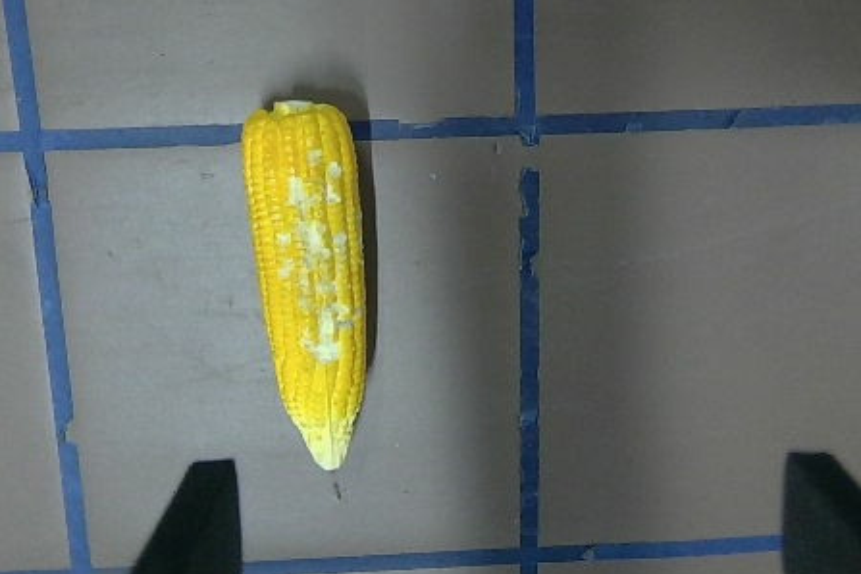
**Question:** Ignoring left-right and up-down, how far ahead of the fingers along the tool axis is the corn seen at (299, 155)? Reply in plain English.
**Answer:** About 23.0 cm along the axis.

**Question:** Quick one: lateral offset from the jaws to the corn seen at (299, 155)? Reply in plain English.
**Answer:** Roughly 7.3 cm to the left for the corn seen at (299, 155).

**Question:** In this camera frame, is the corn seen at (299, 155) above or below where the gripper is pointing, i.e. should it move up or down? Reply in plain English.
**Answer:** Looks like up.

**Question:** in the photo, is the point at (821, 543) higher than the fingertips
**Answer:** No.

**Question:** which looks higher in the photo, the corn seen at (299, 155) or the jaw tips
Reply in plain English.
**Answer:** In the photo, the corn seen at (299, 155) appears higher than the jaw tips.

